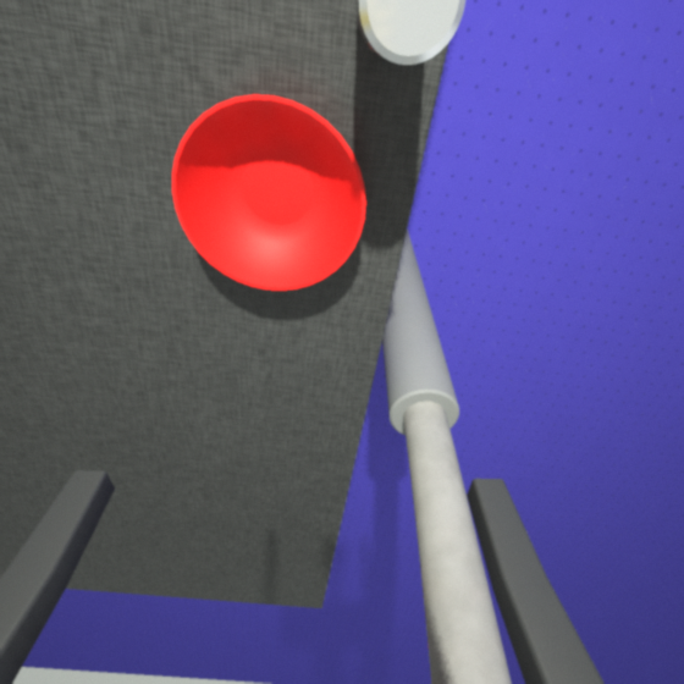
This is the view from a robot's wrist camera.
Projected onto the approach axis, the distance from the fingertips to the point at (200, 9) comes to 32.5 cm.
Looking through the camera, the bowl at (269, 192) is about 38.6 cm away.
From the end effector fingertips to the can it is 22.4 cm.
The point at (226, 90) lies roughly 34.1 cm from the fingertips.
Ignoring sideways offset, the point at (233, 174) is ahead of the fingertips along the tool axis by 31.8 cm.
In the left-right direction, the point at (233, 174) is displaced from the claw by 8.1 cm to the left.
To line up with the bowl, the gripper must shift left.
